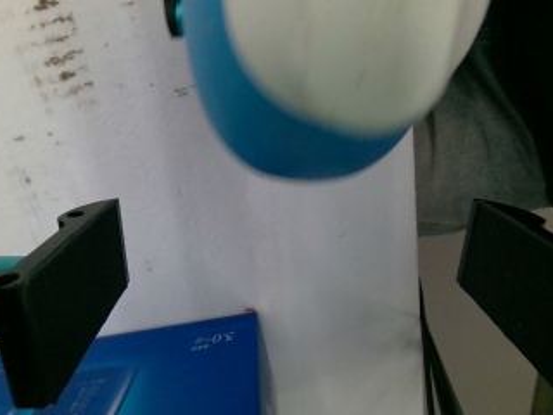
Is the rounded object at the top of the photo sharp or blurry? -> Somewhat blurry
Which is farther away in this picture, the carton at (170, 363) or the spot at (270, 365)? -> The spot at (270, 365) is the more distant one.
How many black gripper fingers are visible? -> Two black gripper fingers are visible.
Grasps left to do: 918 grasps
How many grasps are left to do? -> 918 grasps
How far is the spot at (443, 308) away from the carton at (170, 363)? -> ~105.7 centimetres
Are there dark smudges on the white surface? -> Yes, there are brownish smudges on the white surface.
